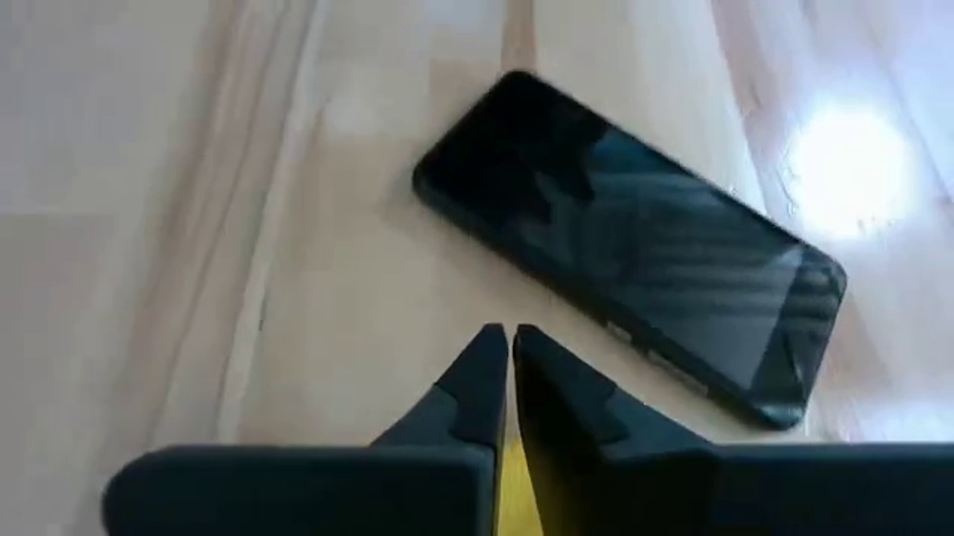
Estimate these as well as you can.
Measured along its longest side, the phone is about 15.3 cm.
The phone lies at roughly 17.1 cm from the camera.
